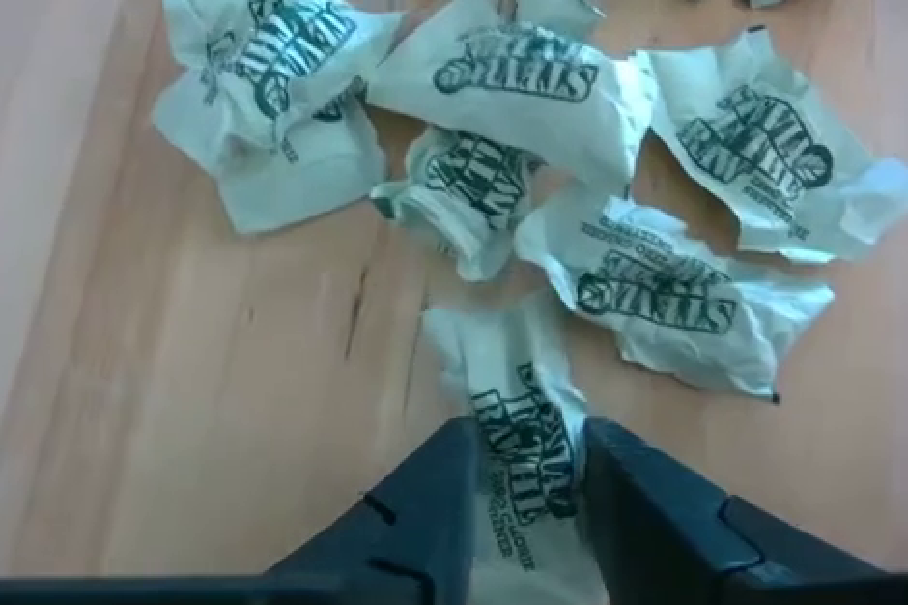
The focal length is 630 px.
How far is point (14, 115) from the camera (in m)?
0.13
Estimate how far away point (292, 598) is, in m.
0.03
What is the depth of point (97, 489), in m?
0.11
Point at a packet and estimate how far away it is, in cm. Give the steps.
Location: (708, 316)
Edges: (518, 230), (788, 349)
Apparent size = √((788 - 518)² + (349 - 230)²) = 295 px
True size ≈ 5.0 cm
Distance = focal length × true size / apparent size = 630 × 5.0 / 295 = 10.7 cm
